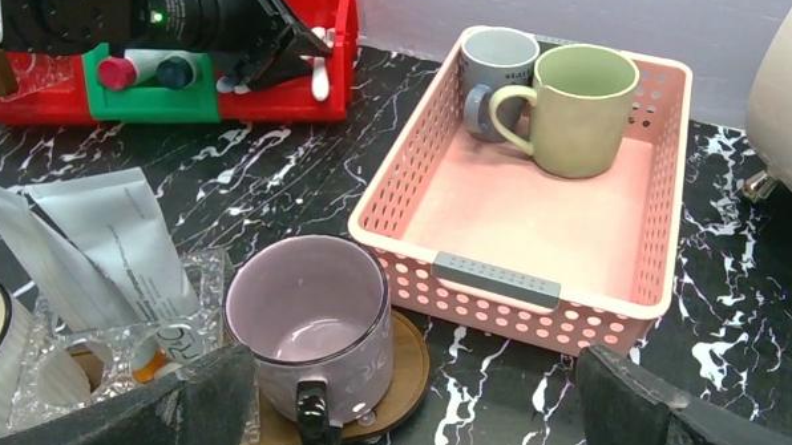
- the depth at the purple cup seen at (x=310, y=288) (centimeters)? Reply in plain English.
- Measured from the camera, the purple cup seen at (x=310, y=288) is 36.0 cm away.
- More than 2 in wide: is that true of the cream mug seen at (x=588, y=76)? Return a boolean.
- True
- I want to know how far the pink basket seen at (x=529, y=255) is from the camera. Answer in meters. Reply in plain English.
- The pink basket seen at (x=529, y=255) lies at roughly 0.473 m from the camera.
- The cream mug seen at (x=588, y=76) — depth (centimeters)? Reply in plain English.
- The cream mug seen at (x=588, y=76) appears at a camera distance of 51.4 cm.
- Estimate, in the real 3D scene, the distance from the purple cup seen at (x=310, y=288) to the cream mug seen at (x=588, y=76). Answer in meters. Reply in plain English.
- Straight-line distance, the purple cup seen at (x=310, y=288) to the cream mug seen at (x=588, y=76): 0.324 m.
